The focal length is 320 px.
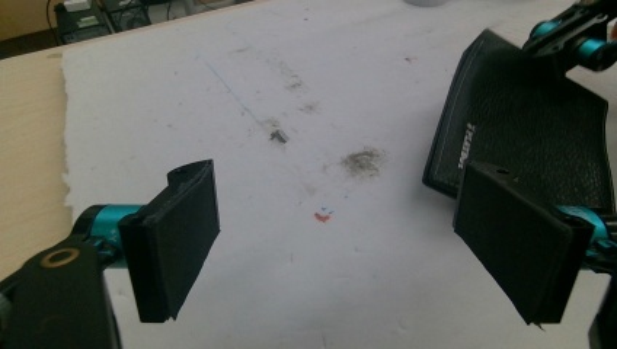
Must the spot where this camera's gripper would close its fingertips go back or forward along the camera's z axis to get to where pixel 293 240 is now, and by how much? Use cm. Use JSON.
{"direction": "forward", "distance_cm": 6.4}

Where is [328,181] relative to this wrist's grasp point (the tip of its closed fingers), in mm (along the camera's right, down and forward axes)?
(3, -3, 94)

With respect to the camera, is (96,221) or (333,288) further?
(333,288)

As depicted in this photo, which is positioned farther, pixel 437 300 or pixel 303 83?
pixel 303 83

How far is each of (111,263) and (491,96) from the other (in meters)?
0.20

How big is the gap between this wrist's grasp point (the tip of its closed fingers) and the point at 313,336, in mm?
72

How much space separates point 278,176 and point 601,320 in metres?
0.17

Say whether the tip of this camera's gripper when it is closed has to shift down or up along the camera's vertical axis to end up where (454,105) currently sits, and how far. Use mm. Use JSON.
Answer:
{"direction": "up", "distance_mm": 48}

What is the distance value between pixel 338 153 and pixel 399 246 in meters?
0.08

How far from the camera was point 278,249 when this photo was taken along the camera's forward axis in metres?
0.17

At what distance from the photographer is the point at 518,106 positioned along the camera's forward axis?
0.19 metres

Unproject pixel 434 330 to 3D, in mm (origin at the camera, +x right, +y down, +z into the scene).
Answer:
(57, 71, 142)

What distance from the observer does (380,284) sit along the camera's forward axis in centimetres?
15.8

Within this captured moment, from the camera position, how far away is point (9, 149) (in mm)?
248

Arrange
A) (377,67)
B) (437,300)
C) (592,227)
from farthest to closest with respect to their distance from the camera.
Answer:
(377,67) → (437,300) → (592,227)

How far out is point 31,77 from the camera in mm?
330

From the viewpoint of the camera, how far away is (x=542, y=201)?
0.245 feet

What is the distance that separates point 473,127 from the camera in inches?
7.08

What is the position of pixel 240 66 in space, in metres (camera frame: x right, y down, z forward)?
(-0.069, -0.111, 0.323)

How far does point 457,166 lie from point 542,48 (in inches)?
4.02

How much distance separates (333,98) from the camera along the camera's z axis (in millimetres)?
275

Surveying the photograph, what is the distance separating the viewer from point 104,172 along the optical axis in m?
0.22

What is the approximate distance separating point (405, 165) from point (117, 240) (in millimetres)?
180

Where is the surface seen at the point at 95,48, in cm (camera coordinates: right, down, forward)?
(-25.0, -14.8, 36.7)

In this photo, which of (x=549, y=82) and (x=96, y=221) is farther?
(x=549, y=82)

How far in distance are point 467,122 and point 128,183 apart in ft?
0.72

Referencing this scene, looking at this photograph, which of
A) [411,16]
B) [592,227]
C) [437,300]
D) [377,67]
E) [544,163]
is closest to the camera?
[592,227]
